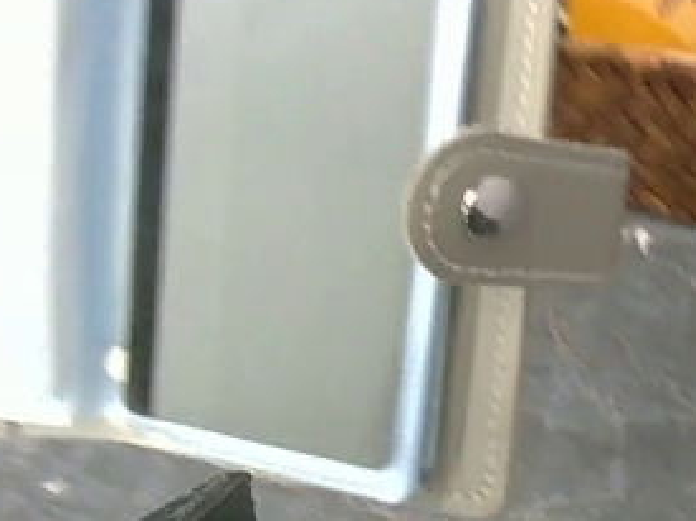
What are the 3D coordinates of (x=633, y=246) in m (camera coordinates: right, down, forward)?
(0.093, -0.005, 0.350)

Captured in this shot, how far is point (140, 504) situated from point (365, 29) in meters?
0.25

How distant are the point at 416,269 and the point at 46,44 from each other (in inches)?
2.87

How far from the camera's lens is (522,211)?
16.2 cm

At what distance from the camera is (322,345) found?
18.3cm

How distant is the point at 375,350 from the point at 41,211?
0.06 meters

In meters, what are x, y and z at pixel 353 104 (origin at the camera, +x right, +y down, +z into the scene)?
(0.002, -0.024, 0.178)

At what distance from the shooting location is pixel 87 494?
0.40m

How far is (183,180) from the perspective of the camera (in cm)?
19.6

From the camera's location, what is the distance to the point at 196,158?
19.4 cm

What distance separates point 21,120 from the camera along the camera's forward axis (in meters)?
0.20

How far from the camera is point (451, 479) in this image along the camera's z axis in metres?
0.18

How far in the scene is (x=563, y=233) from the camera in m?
0.17

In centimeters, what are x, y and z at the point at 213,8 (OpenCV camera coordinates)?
(-2.0, -4.0, 19.1)

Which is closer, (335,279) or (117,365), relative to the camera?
(335,279)

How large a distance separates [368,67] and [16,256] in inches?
2.84

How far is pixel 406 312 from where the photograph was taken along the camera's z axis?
17.5 centimetres

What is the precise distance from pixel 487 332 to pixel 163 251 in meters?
0.06
